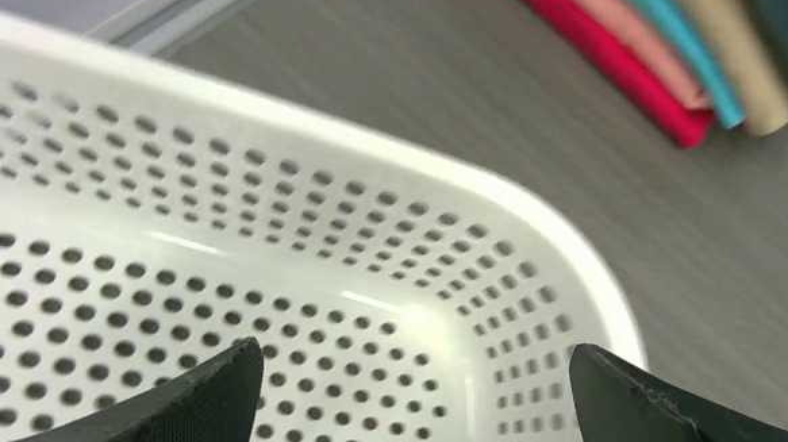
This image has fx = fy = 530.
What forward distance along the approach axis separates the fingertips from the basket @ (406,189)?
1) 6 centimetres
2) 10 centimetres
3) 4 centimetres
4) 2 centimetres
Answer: 1
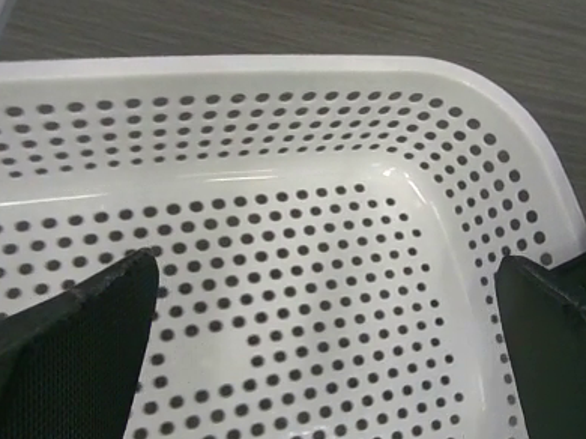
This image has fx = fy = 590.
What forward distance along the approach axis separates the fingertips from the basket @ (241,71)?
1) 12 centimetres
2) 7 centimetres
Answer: 1
